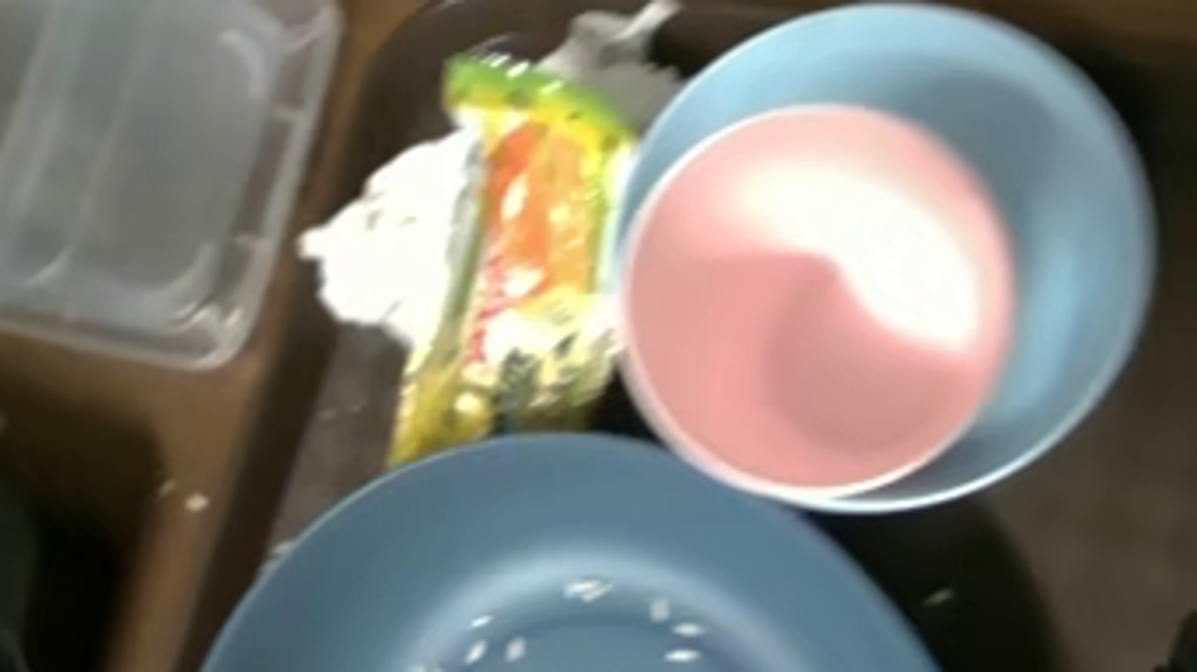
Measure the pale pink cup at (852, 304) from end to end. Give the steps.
Real span: about 7.5 cm
Edges: (621, 304), (1013, 304)
Span in pixels = 1013 - 621 = 392 px
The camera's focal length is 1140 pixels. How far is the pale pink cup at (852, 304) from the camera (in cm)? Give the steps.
Distance = focal length * real span / span in pixels = 1140 * 7.5 / 392 = 21.8 cm
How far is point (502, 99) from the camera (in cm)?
29.4
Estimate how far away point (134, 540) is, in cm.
37.1
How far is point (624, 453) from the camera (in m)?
0.27
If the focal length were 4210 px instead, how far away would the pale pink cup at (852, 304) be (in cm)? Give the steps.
Distance = focal length * real span / span in pixels = 4210 * 7.5 / 392 = 80.5 cm
